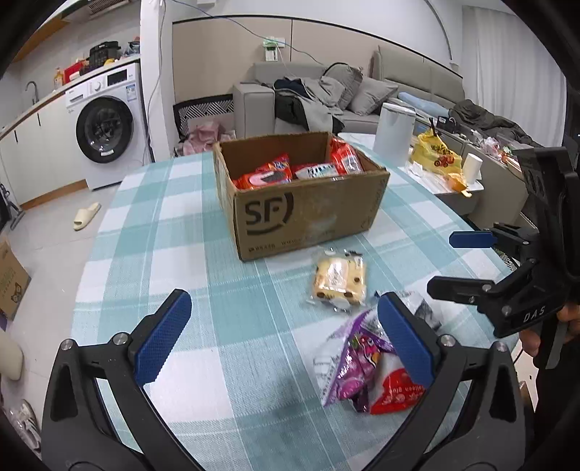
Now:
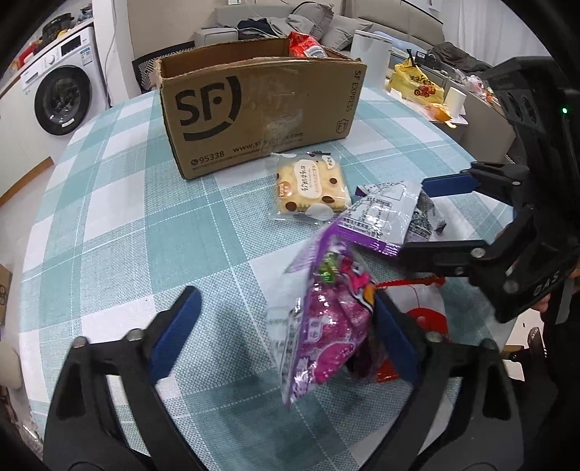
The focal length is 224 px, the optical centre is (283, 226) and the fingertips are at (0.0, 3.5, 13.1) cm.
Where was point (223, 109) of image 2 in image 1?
[279, 215]
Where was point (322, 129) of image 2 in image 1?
[349, 226]
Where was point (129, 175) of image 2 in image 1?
[189, 245]
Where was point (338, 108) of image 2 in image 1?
[364, 210]
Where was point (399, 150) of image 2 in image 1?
[412, 239]
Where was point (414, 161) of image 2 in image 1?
[423, 250]
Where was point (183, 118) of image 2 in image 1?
[249, 219]
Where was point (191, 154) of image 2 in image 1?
[249, 244]
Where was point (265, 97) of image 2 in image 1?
[310, 206]
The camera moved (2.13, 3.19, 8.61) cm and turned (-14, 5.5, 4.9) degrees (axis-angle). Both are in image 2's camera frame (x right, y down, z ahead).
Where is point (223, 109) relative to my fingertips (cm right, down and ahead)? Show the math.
In image 1: (279, 215)
Lens distortion: too large to triangulate
Estimated depth ≈ 19.3 cm
Right of the camera ≈ -5.9 cm
Down from the camera ≈ -11.6 cm
From the fingertips = (right, down, depth) - fingertips = (-5.9, -11.6, 19.3) - (0.0, 3.5, 13.1) = (-5.9, -15.1, 6.2) cm
Between the fingers? no
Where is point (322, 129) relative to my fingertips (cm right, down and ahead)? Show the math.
In image 1: (349, 226)
Lens distortion: too large to triangulate
Estimated depth ≈ 27.7 cm
Right of the camera ≈ 5.1 cm
Down from the camera ≈ -13.1 cm
From the fingertips = (right, down, depth) - fingertips = (5.1, -13.1, 27.7) - (0.0, 3.5, 13.1) = (5.1, -16.6, 14.6) cm
Between the fingers? no
